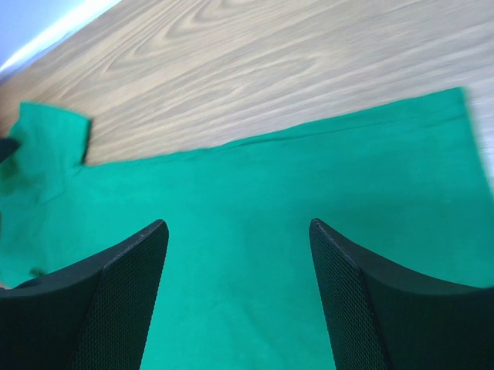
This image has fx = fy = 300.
Q: Can you tell me the distance from the gripper's fingers to the green cloth @ 390,173? Tell me briefly.
A: approx 10.6 cm
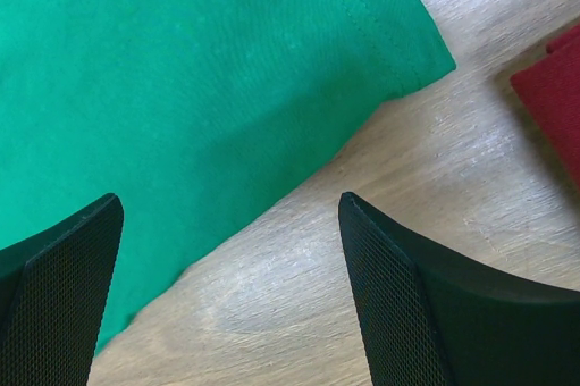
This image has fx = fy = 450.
Q: Can you tell me the distance from the gripper's fingers to the green cloth @ 168,40? Tell me briefly.
A: approx 7.6 cm
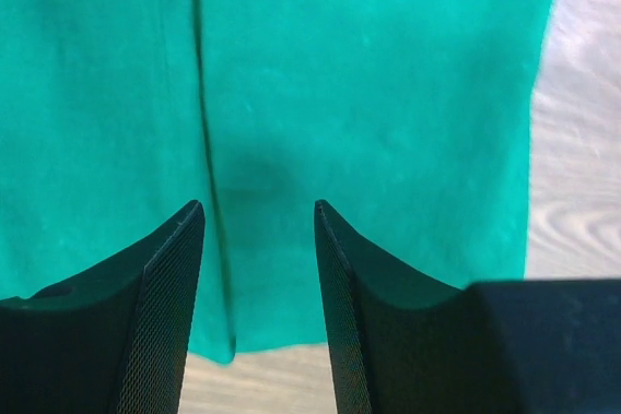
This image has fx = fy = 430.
Q: Can you tell me the distance from the gripper's fingers to the green cloth @ 257,54? Tell me briefly.
A: approx 5.8 cm
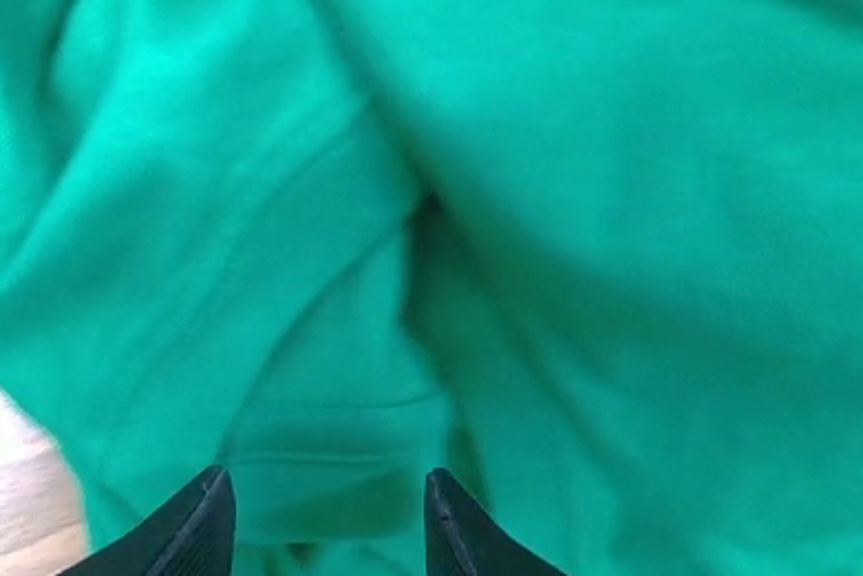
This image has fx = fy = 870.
Q: Can you tell me the distance from the gripper's fingers to the green cloth @ 608,177? Tell me briefly.
A: approx 6.8 cm
